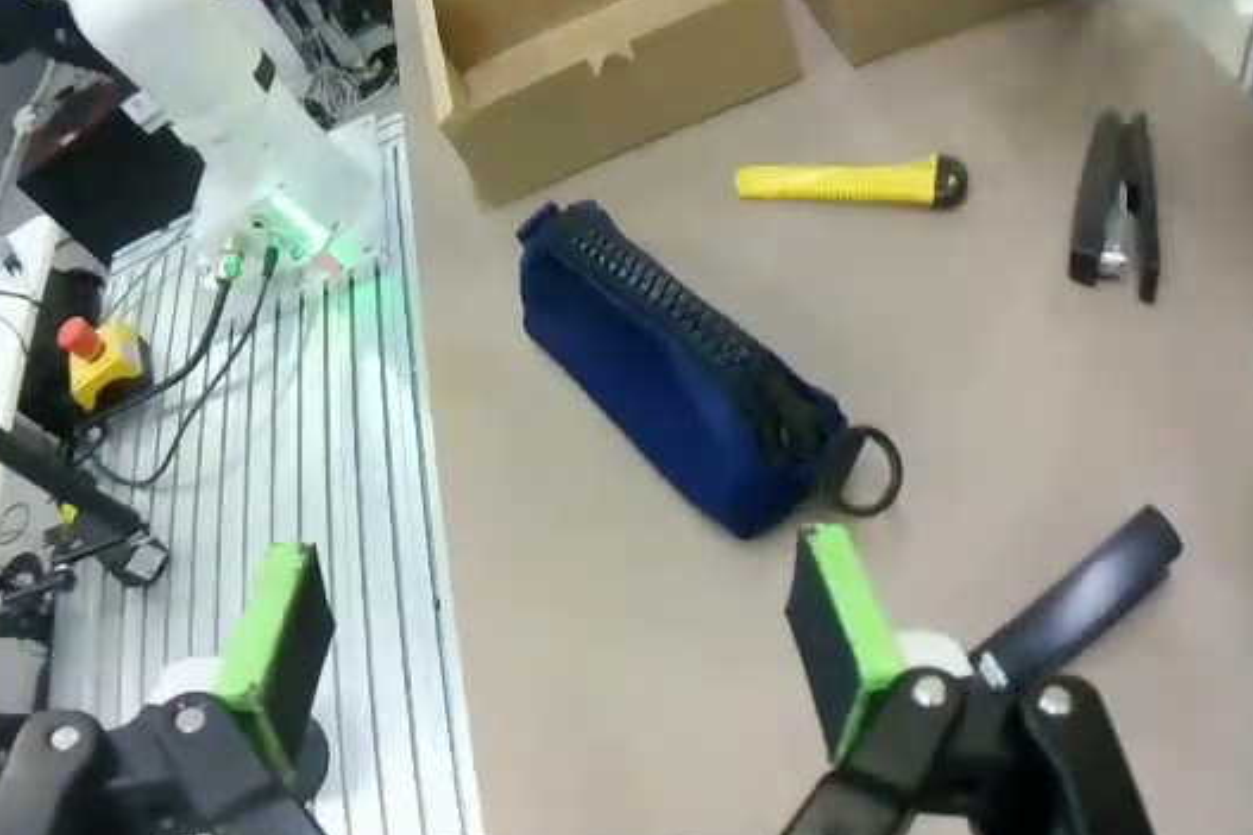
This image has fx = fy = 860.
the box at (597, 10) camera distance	68.8 centimeters
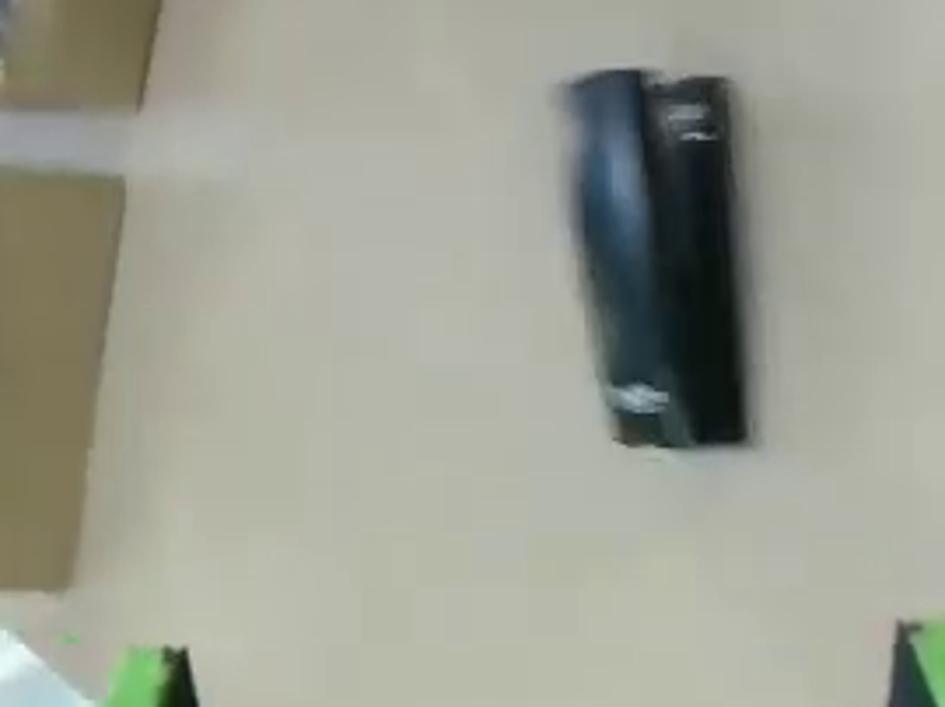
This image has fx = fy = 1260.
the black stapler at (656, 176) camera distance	36.8 centimeters
